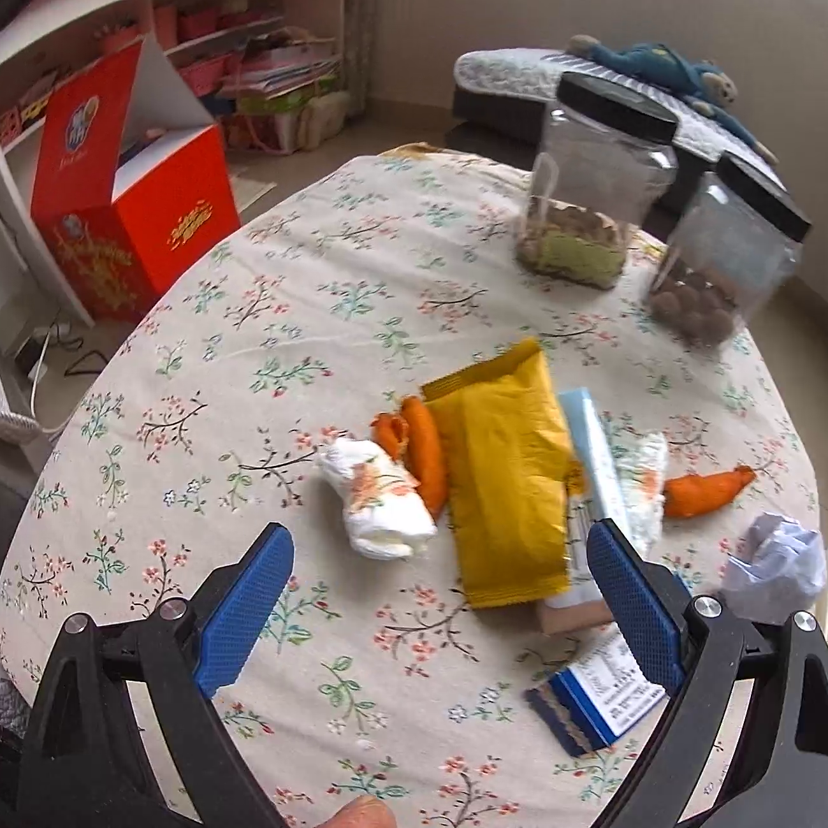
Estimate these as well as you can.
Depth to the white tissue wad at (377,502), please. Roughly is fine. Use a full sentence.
The white tissue wad at (377,502) sits 17 cm from the camera.
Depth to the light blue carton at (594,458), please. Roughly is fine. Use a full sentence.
The light blue carton at (594,458) sits 18 cm from the camera.
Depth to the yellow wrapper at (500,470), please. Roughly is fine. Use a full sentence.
The yellow wrapper at (500,470) sits 18 cm from the camera.
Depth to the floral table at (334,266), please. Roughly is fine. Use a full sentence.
The floral table at (334,266) sits 29 cm from the camera.
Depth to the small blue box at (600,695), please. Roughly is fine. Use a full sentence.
The small blue box at (600,695) sits 15 cm from the camera.
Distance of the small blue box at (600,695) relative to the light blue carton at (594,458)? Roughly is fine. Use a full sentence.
The segment joining the light blue carton at (594,458) and the small blue box at (600,695) has a length of 12 cm.
